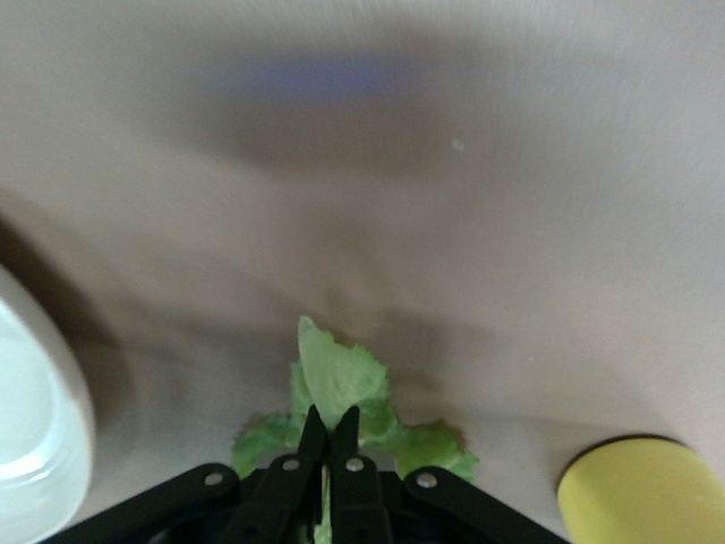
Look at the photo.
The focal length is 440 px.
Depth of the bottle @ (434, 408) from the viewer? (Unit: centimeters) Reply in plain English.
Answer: I can't tell, because I don't see any bottle.
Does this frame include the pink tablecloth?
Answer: nope
